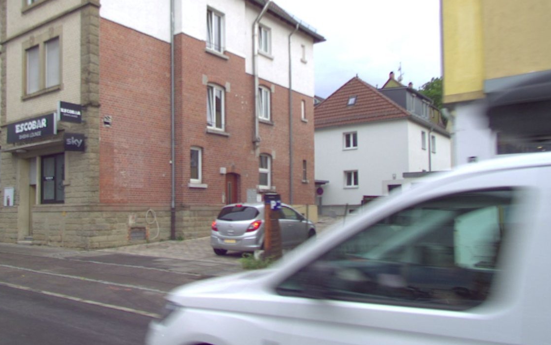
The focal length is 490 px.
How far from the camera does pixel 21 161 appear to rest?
17127 millimetres

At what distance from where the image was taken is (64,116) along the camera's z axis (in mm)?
14272

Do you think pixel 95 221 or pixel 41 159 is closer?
pixel 95 221

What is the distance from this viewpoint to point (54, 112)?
15.9 m

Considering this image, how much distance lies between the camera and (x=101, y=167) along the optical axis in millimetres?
15233

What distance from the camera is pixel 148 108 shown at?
1726 cm

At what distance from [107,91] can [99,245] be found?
16.3 feet

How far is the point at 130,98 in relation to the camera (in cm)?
1650

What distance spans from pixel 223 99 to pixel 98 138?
21.8 ft

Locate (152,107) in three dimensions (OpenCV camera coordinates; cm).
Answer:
(-449, -231, 1744)

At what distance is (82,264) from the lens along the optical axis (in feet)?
37.8

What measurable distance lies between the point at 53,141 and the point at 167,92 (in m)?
4.82

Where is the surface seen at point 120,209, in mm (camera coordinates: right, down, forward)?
(-5156, 1201, 15717)

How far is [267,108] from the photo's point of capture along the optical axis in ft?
80.7

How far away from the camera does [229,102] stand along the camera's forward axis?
20.7 m

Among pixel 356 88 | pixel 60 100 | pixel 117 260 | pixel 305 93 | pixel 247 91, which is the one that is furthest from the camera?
pixel 356 88

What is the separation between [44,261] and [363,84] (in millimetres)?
31380

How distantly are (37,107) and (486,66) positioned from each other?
1410 centimetres

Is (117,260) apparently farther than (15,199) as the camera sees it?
No

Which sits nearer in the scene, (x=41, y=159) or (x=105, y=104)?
(x=105, y=104)

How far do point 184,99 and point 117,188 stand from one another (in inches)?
174

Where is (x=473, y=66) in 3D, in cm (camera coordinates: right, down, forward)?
(336, -177, 927)

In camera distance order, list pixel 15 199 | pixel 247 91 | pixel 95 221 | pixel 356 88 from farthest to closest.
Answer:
1. pixel 356 88
2. pixel 247 91
3. pixel 15 199
4. pixel 95 221
